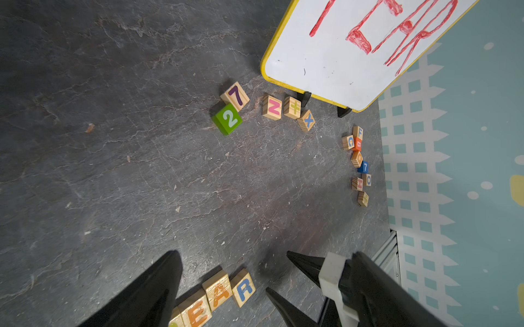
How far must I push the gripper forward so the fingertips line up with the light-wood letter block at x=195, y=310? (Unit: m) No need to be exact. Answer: The approach depth from the fingertips to the light-wood letter block at x=195, y=310 is about 0.05 metres.
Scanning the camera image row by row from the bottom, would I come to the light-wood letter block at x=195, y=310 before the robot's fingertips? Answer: Yes.
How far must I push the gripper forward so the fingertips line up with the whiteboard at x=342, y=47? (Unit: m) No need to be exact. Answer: The approach depth from the fingertips to the whiteboard at x=342, y=47 is about 0.27 metres.
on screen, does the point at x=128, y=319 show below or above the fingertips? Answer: In the shot, the point at x=128, y=319 is below the fingertips.
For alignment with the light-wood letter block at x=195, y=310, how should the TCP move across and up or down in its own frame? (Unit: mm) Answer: The in-plane displacement from the gripper axis to the light-wood letter block at x=195, y=310 amounts to 79 millimetres to the left and 152 millimetres down.
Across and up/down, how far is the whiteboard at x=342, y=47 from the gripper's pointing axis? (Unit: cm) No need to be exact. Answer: To line the gripper up with the whiteboard at x=342, y=47 in its own frame, it should move 12 centimetres to the right and 11 centimetres up.
